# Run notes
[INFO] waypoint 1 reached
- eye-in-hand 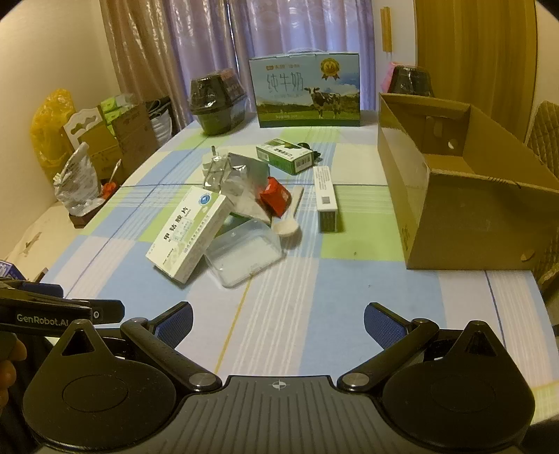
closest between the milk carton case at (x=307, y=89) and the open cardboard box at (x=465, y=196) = open cardboard box
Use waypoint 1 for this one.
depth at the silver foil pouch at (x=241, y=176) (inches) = 15.2
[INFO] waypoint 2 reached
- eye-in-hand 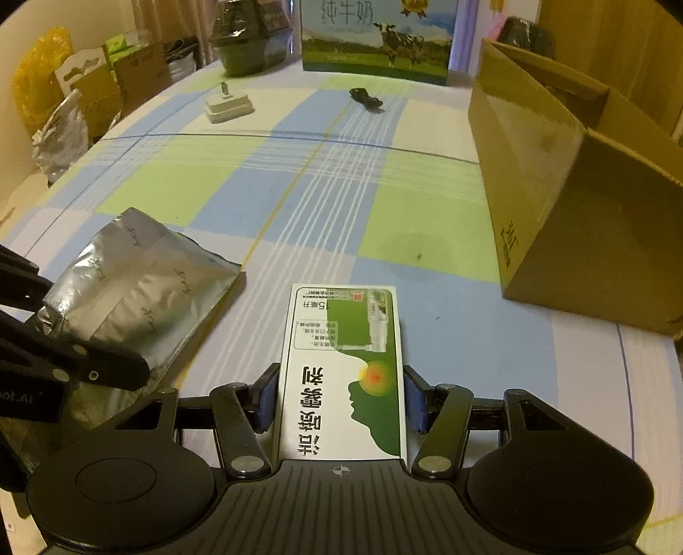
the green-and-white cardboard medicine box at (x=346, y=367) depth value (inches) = 5.1
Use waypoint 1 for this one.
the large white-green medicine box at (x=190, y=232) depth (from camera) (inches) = 12.3
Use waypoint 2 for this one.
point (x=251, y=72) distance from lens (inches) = 19.9
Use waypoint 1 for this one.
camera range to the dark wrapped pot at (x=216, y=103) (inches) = 23.8
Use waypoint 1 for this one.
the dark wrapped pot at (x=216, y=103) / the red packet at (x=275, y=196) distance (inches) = 15.8
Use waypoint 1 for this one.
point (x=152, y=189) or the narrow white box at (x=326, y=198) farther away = point (x=152, y=189)
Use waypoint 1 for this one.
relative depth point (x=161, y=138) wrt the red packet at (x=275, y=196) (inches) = 43.0
